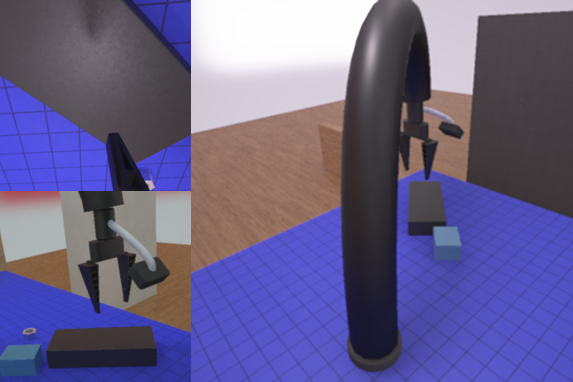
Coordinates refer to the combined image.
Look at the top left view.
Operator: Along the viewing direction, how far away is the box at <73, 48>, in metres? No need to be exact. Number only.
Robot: 0.17
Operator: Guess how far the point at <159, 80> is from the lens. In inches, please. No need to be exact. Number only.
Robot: 8
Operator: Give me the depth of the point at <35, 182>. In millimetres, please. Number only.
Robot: 346
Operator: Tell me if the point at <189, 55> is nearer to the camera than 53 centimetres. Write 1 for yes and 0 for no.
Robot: 1
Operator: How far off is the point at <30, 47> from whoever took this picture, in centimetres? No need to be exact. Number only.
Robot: 16
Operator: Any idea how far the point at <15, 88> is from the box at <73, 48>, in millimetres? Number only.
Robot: 95
